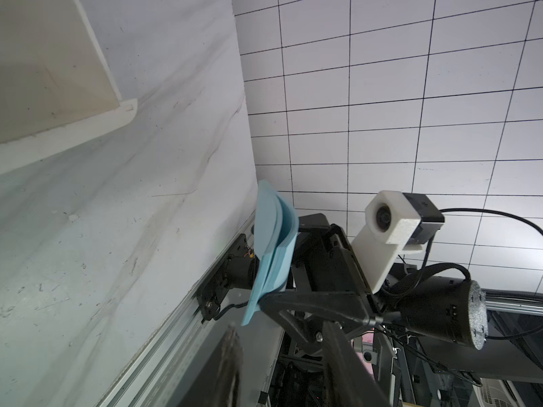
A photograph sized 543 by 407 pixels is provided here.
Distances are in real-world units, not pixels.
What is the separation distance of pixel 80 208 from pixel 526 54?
79.8 centimetres

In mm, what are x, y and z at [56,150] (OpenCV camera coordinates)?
(-140, -32, 152)

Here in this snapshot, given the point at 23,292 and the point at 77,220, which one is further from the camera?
the point at 77,220

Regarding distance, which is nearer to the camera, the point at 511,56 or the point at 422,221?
the point at 422,221

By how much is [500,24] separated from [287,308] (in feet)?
2.180

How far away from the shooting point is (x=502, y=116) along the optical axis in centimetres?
49.7

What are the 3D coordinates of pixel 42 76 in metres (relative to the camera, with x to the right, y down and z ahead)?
(-0.198, -0.102, 0.202)

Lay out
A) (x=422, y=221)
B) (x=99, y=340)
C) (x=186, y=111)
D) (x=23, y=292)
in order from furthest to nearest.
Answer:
(x=186, y=111) > (x=99, y=340) > (x=23, y=292) > (x=422, y=221)

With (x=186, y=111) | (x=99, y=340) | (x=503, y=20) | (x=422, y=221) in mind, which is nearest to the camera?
(x=422, y=221)

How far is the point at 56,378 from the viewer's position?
0.217 m

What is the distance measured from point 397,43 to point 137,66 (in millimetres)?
525

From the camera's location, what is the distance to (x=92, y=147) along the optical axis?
0.244 m

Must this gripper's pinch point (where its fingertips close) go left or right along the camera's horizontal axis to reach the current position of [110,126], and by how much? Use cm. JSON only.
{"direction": "left", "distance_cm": 13.0}

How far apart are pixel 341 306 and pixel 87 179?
0.891ft

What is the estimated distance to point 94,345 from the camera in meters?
0.251

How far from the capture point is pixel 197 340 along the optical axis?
1.397ft

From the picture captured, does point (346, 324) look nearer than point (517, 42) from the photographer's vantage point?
Yes

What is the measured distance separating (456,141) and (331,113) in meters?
0.303

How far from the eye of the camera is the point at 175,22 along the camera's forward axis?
1.157 feet

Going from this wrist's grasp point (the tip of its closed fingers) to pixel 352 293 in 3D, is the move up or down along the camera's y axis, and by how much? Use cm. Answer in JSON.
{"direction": "down", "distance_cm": 2.0}

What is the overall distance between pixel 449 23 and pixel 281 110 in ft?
1.284

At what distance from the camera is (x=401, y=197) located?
17.9 centimetres

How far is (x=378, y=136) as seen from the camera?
1.906ft

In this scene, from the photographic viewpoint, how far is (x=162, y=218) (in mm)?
338

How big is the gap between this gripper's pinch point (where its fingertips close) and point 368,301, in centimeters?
13.8

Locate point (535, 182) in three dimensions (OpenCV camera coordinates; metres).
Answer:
(0.627, -0.046, 0.524)

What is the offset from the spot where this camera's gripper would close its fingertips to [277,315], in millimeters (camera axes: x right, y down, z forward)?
(3, 33, 87)
